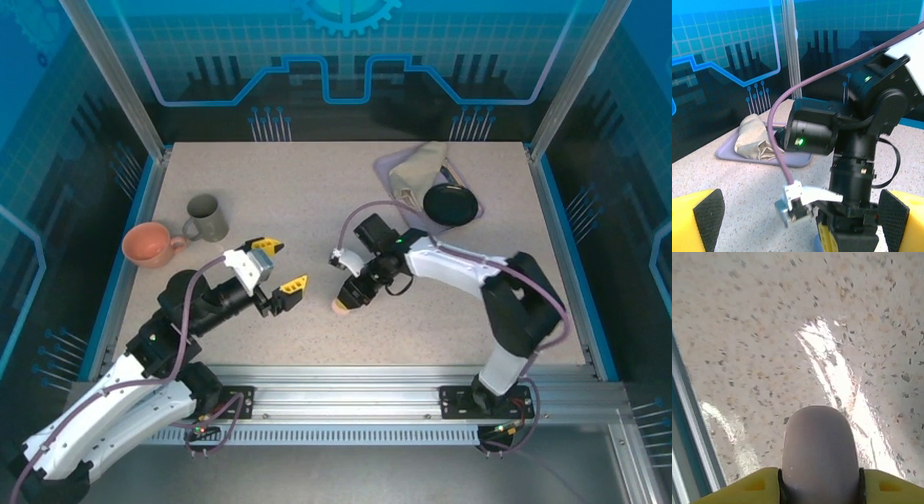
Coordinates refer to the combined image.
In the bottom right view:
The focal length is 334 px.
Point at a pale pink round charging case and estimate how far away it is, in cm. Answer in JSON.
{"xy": [818, 467], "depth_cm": 7.8}
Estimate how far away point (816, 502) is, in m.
0.07
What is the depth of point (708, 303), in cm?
22.3
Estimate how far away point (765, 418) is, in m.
0.20
